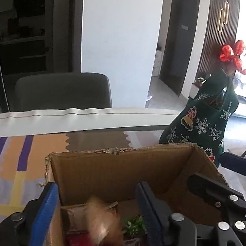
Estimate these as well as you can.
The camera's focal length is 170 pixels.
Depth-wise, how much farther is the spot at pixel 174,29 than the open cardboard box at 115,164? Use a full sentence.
From the viewpoint, the spot at pixel 174,29 is farther than the open cardboard box at 115,164 by approximately 2.72 m.
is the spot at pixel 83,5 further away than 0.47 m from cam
Yes
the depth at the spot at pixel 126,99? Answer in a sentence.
The camera's distance to the spot at pixel 126,99 comes out to 1.50 m.
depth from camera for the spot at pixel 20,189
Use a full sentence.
The spot at pixel 20,189 is at a depth of 0.28 m.
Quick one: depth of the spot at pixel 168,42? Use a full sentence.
The camera is separated from the spot at pixel 168,42 by 3.10 m.
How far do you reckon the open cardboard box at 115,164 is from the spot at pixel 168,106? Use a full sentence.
The segment joining the open cardboard box at 115,164 and the spot at pixel 168,106 has a length of 2.33 m.
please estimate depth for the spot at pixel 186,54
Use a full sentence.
The spot at pixel 186,54 has a depth from the camera of 2.75 m.
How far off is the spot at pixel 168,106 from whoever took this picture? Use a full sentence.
Seen from the camera, the spot at pixel 168,106 lies at a depth of 2.43 m.
